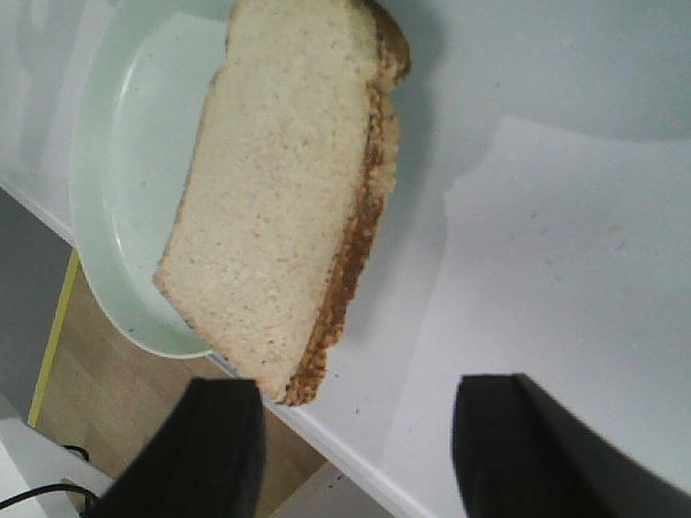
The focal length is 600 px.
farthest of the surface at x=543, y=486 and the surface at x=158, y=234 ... surface at x=158, y=234
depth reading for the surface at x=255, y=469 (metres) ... 0.10
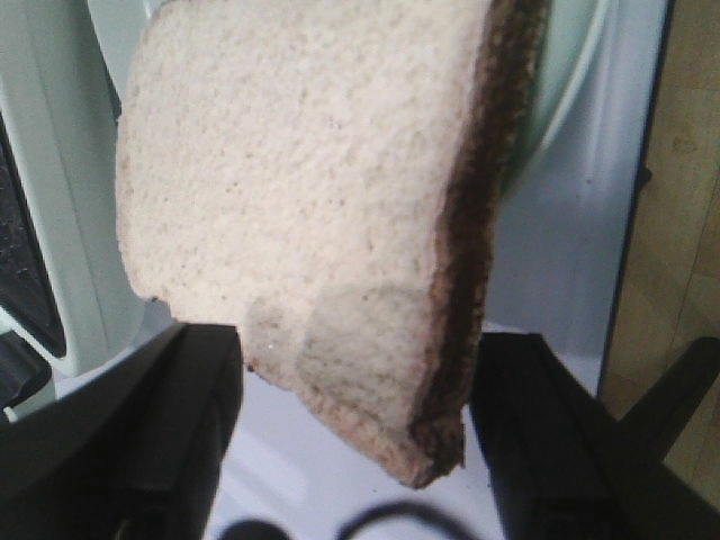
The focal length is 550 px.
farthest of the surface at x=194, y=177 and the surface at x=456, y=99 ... surface at x=194, y=177
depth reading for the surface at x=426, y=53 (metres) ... 0.10
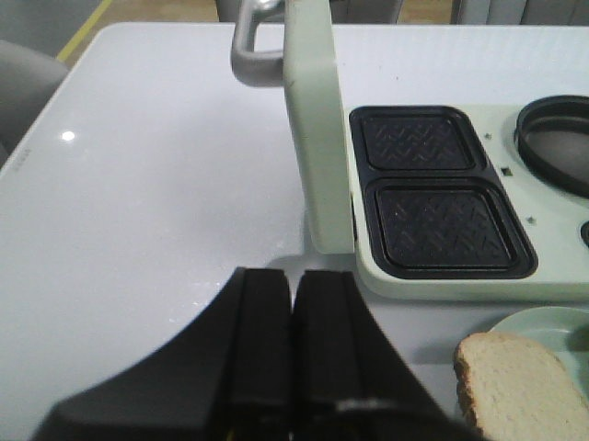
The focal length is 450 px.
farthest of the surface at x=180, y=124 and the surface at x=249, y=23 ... surface at x=180, y=124
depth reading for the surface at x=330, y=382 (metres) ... 0.07
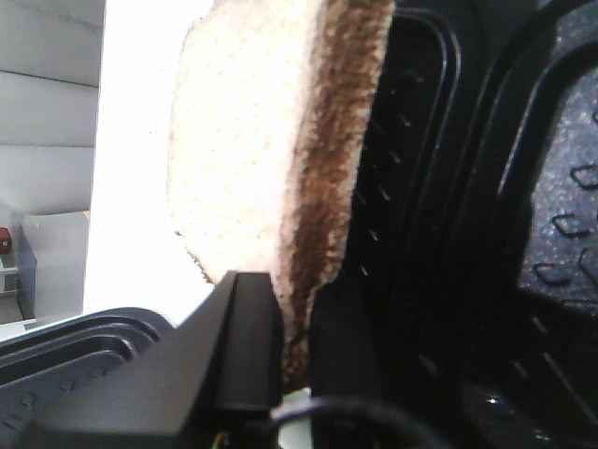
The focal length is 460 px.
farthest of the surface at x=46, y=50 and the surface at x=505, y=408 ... surface at x=46, y=50
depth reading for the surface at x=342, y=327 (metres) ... 0.09
